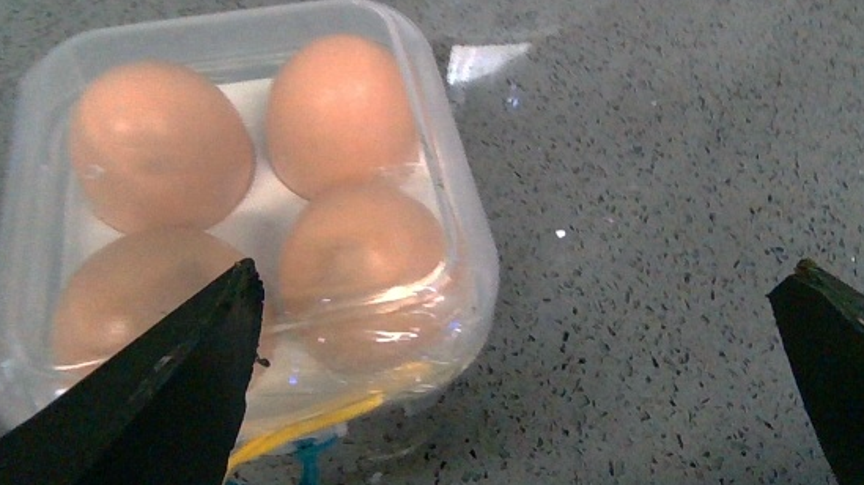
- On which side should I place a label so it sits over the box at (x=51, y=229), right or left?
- left
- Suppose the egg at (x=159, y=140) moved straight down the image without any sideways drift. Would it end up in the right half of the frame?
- no
